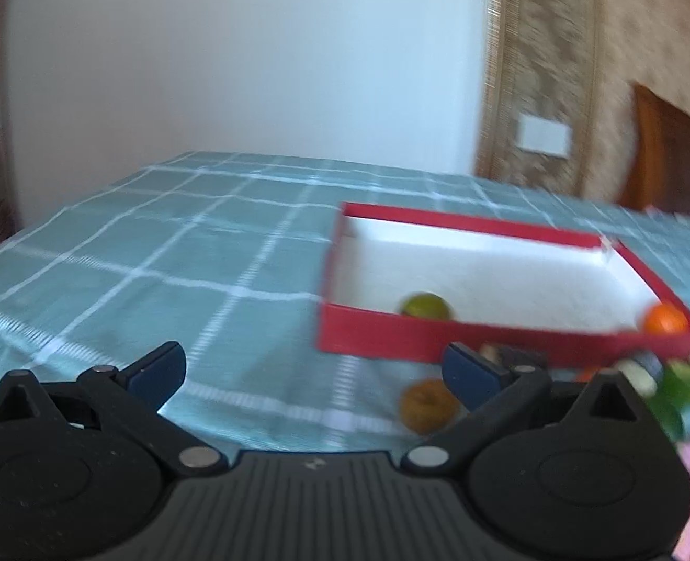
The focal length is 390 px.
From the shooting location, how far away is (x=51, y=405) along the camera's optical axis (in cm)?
6.5

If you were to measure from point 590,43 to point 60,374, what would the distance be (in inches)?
50.11

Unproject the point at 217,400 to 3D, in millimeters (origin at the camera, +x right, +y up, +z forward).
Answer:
(-64, -62, 185)

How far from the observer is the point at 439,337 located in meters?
0.220

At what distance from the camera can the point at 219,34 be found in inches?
28.29

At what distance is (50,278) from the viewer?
25.6 centimetres

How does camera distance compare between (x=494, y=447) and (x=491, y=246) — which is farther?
(x=491, y=246)

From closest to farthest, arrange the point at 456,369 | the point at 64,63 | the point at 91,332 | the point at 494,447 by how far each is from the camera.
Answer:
the point at 494,447
the point at 456,369
the point at 91,332
the point at 64,63

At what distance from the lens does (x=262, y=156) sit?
0.702 m

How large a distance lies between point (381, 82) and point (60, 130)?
2.647 feet

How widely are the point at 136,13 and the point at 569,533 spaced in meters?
1.019

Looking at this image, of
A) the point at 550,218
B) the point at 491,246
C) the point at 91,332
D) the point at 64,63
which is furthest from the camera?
the point at 64,63

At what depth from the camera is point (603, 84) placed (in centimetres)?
89.8

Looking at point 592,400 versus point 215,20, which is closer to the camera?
point 592,400

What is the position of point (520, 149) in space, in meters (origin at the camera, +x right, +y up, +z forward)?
(0.458, 0.326, 0.892)

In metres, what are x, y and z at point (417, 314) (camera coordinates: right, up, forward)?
(0.042, -0.020, 0.225)

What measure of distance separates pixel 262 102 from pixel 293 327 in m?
0.728

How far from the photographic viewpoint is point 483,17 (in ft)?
2.422

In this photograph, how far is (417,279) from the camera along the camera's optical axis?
0.320 m

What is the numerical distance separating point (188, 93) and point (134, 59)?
0.164 meters

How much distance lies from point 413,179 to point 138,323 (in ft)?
1.680

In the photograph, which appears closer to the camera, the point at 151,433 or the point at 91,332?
the point at 151,433

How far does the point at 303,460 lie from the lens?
6.2 cm
